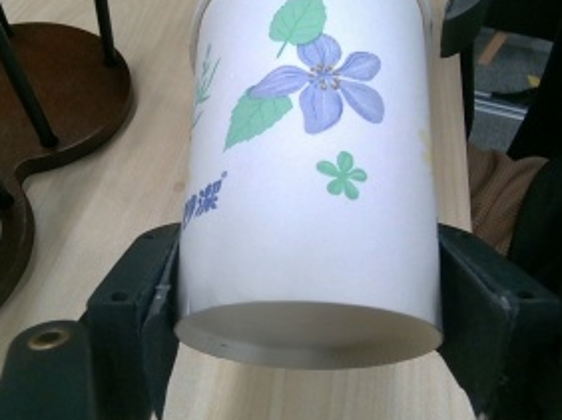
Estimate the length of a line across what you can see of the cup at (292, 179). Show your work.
True span ≈ 4.5 cm
Edge pixels: (190, 179), (433, 179)
Apparent span = 433 - 190 = 243 px
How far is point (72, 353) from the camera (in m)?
0.061
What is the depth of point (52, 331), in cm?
6.5
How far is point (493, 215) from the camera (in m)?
0.307
